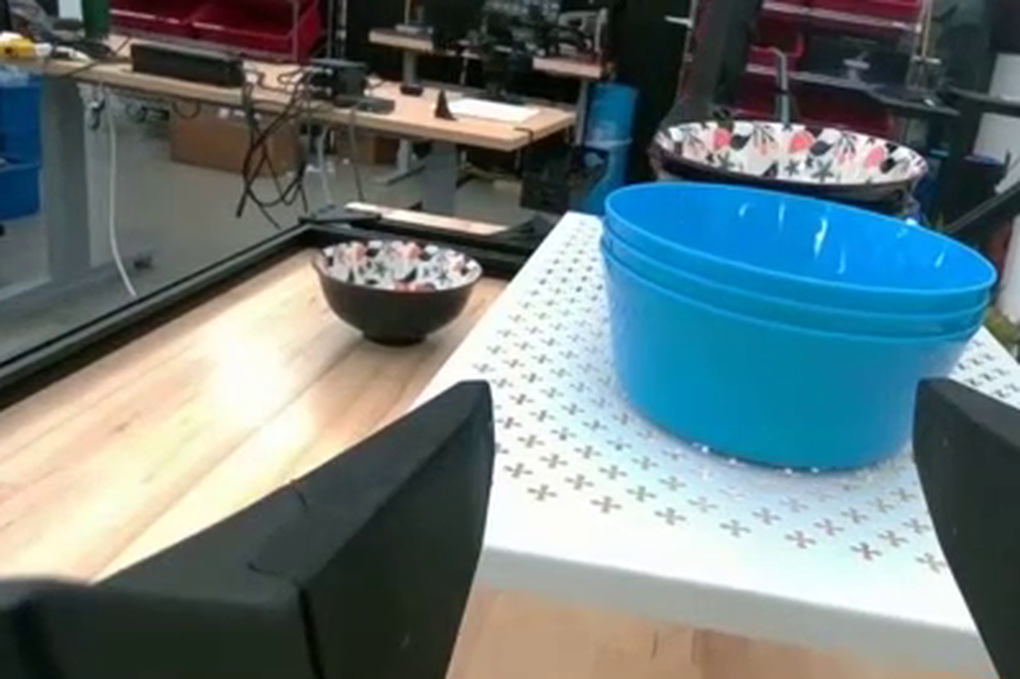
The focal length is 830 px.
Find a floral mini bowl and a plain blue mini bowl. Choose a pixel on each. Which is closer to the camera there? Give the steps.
Floral mini bowl: at (421, 298), depth ≈ 57.0 cm
Plain blue mini bowl: at (752, 306), depth ≈ 21.0 cm
Compare the depths: 21.0 < 57.0
Closer: plain blue mini bowl
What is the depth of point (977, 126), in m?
4.471
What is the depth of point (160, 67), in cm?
217.3
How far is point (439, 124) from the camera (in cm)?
213.7
